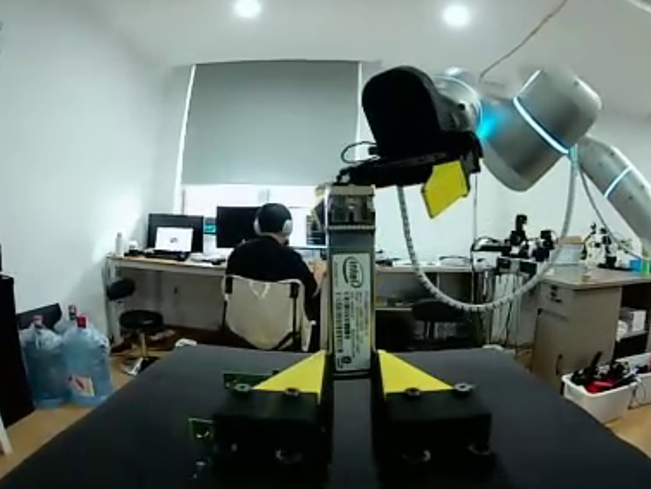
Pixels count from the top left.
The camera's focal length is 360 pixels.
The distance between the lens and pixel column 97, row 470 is 0.27 meters.
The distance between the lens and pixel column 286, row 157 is 3.08 meters.
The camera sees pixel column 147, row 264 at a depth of 2.47 meters.
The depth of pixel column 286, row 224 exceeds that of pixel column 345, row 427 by 1.69 meters.
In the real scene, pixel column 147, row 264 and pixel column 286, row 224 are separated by 1.18 meters, point to point.
